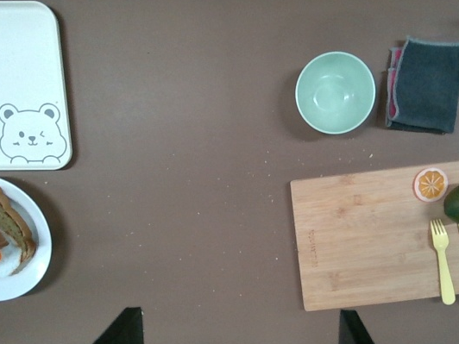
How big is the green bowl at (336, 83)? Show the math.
Real span: about 12.0 cm
Edges: (335, 52), (335, 134)
Span in pixels = 134 - 52 = 82 px
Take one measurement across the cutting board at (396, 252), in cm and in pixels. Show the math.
Real span: about 23.7 cm
Edges: (387, 170), (402, 300)
Span in pixels = sqrt((402 - 387)^2 + (300 - 170)^2) = 131 px
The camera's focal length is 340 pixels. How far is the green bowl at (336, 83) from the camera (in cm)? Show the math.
Depth = focal length * real span / span in pixels = 340 * 12.0 / 82 = 49.8 cm
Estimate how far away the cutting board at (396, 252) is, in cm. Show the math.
Depth = focal length * real span / span in pixels = 340 * 23.7 / 131 = 61.5 cm
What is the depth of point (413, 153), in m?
0.56
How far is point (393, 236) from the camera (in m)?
0.57
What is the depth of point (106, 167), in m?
0.58
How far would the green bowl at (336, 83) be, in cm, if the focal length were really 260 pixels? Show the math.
Depth = focal length * real span / span in pixels = 260 * 12.0 / 82 = 38.0 cm
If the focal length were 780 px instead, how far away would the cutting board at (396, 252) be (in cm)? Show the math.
Depth = focal length * real span / span in pixels = 780 * 23.7 / 131 = 141.1 cm
